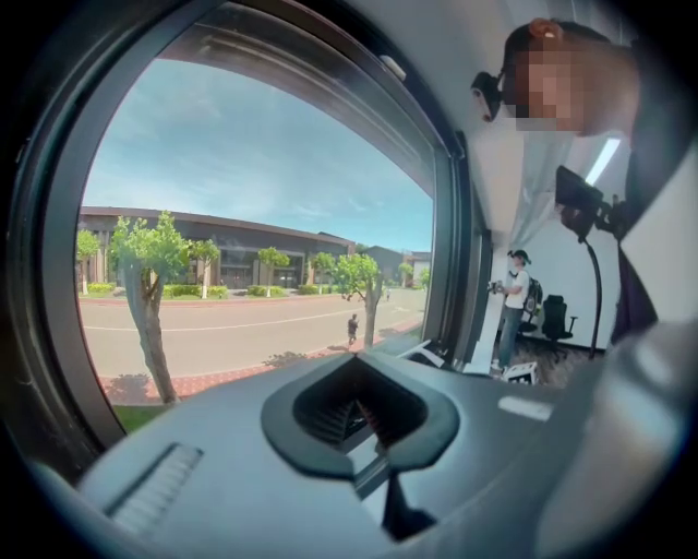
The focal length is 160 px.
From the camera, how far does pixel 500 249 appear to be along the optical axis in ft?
6.248

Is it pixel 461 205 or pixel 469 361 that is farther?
pixel 469 361

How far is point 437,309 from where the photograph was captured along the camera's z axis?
1.734 feet

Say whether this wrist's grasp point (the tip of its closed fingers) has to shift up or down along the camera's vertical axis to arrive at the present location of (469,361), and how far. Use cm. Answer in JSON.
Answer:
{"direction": "down", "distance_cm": 103.5}

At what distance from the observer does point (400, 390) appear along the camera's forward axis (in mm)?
65

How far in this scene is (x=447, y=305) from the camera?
51.1 cm

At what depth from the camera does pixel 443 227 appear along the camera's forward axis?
51.5 centimetres

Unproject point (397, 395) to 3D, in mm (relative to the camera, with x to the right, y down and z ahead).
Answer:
(23, 58, 66)

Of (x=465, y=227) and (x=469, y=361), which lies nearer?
(x=465, y=227)

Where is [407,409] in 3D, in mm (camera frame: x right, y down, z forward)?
(26, 62, 61)

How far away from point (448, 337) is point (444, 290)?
172 mm

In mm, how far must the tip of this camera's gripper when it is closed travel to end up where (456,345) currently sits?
590

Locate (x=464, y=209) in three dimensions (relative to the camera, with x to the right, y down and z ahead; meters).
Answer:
(0.405, -0.235, 0.491)

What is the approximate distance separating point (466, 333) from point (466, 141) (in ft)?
6.355

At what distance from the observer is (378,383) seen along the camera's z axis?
7.7 centimetres

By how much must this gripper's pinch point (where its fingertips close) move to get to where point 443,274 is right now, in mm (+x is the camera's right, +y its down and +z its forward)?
(313, -56, 409)

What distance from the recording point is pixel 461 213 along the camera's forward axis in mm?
493

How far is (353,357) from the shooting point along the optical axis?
0.094m

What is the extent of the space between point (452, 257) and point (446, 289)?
11.3 centimetres

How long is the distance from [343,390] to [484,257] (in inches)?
92.09

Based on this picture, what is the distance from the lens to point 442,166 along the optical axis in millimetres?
504

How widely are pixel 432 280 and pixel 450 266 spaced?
0.078m

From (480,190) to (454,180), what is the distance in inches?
21.04

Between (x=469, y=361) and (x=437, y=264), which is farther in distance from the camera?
(x=469, y=361)
